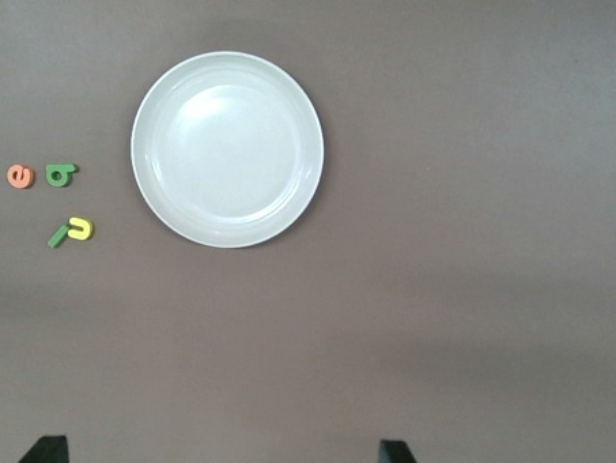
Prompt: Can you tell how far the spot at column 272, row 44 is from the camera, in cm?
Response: Roughly 54.6 cm

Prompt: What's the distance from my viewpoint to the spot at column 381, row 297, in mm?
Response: Roughly 593 mm

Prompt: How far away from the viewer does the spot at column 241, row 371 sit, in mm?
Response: Roughly 605 mm

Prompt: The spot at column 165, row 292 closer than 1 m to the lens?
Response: Yes

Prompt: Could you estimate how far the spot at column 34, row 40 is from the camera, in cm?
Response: Roughly 53.9 cm

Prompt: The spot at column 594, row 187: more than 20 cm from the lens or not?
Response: Yes

